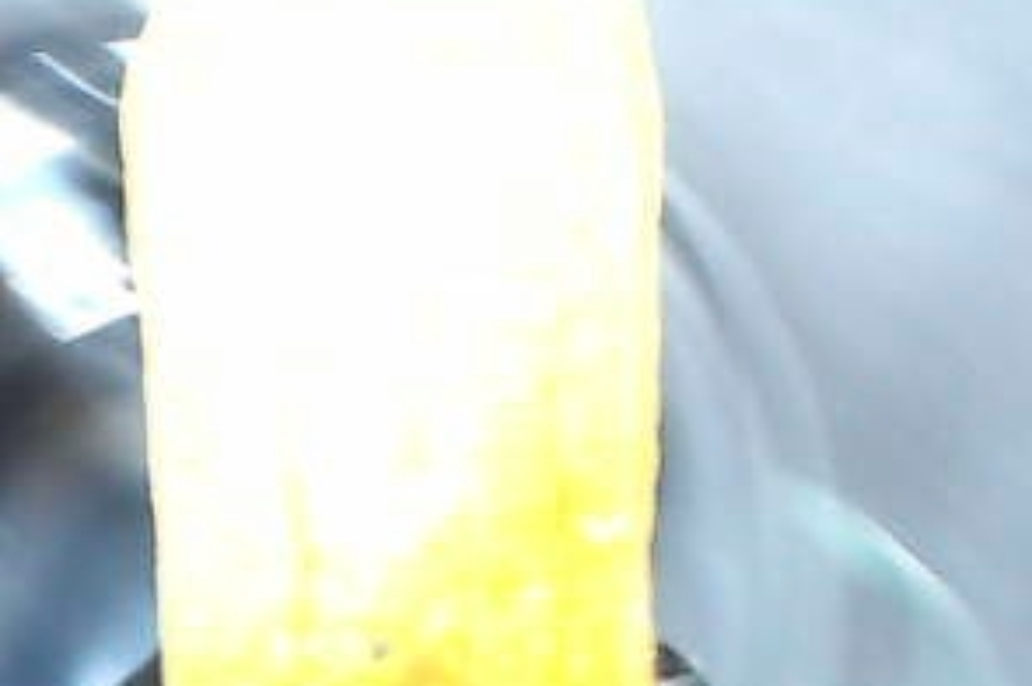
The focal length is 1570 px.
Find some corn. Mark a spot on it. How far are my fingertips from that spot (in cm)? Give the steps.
Where the fingertips would meet: pixel (415, 673), depth ≈ 13.4 cm
Corn: pixel (397, 379), depth ≈ 10.0 cm
Forward = object depth − fingertip depth = 10.0 − 13.4 = -3.4 cm
Right of the fingertips ≈ -0.1 cm
Down from the fingertips ≈ -2.5 cm
Total distance = √(forward² + right² + down²) = √((-3.4)² + (-0.1)² + (-2.5)²) = 4.2 cm
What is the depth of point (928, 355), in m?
0.441
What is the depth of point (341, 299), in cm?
10.1
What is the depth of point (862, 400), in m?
0.436
